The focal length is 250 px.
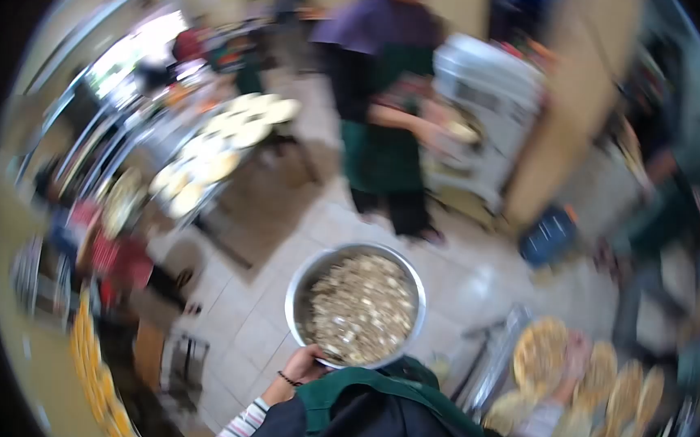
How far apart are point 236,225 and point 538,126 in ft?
6.194

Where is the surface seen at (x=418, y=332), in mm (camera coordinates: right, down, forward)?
(123, 208, 410)

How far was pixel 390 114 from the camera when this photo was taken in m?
0.656

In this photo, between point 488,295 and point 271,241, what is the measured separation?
1.375 m

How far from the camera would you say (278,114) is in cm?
124.6

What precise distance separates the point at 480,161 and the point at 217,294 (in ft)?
6.042

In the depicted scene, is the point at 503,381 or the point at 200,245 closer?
the point at 503,381

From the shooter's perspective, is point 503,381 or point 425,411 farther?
point 503,381

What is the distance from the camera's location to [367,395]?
0.224m

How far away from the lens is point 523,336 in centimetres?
46.1

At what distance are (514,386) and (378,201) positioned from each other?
3.413 ft

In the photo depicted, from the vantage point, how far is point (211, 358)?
47.74 inches

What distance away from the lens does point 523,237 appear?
3.799 ft

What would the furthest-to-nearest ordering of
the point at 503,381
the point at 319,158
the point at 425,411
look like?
the point at 319,158 → the point at 503,381 → the point at 425,411

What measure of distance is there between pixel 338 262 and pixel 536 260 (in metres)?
1.206

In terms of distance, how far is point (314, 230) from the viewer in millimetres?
1565

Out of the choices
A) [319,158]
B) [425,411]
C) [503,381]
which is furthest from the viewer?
[319,158]

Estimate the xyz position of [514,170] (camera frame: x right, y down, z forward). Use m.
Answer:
(0.820, -0.252, 1.045)

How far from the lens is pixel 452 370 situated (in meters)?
1.058

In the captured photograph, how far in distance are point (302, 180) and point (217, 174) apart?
24.23 inches

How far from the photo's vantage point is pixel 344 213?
1571 mm

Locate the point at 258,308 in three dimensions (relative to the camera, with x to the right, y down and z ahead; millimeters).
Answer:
(-573, 542, 1397)

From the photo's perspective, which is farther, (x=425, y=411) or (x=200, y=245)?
(x=200, y=245)
